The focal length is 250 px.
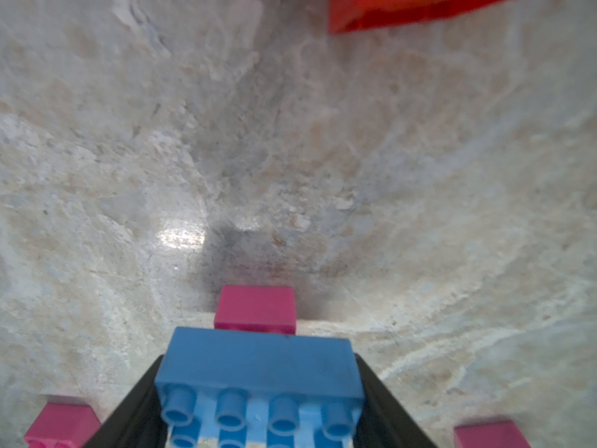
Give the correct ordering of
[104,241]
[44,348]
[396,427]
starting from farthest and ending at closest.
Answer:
[44,348], [104,241], [396,427]

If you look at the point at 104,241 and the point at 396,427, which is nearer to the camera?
the point at 396,427

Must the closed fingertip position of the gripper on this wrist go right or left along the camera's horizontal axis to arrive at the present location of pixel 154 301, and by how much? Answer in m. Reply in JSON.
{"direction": "left", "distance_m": 0.056}

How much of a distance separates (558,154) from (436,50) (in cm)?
5.3

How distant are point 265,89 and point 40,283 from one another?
5.16 inches

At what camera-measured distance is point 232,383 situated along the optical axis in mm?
72

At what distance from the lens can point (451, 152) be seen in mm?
89

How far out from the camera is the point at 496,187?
96 mm

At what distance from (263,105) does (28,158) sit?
87 millimetres

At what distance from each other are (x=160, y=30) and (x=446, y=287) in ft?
0.444

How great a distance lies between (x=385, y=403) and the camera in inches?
2.85

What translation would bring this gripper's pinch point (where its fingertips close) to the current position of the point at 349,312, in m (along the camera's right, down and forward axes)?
(0.035, -0.013, 0.026)

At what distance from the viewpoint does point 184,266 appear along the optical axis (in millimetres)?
103

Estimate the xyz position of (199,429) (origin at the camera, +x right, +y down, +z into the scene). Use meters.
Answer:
(-0.032, 0.061, 0.076)

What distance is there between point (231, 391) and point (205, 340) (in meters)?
0.017

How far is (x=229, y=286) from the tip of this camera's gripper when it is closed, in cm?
3.4

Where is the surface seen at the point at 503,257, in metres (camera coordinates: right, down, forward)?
(0.078, 0.012, 0.110)

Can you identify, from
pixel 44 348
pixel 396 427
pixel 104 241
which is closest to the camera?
pixel 396 427

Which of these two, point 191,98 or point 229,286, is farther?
point 229,286

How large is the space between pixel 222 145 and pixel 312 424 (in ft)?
0.287

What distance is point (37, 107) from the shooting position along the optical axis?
0.232 feet

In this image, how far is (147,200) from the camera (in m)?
0.088

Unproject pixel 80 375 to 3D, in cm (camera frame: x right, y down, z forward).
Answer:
(-13.2, 8.6, 13.5)

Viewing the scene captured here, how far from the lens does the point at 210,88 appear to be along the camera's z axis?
0.074 m

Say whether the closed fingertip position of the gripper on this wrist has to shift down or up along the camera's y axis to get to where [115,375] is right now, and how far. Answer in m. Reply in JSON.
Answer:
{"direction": "down", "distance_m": 0.033}

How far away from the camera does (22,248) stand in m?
0.093
